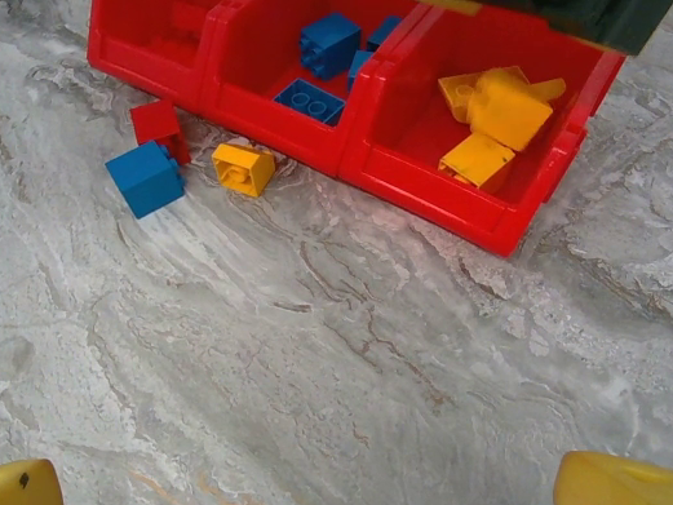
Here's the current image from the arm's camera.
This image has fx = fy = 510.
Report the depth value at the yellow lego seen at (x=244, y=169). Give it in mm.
About 352 mm
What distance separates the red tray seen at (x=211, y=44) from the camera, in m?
About 0.35 m
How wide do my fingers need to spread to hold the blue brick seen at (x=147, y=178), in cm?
About 4 cm
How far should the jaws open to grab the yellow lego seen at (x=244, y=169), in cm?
About 4 cm
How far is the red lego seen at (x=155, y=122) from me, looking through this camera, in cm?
About 36 cm
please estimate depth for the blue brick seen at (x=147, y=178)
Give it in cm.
About 34 cm
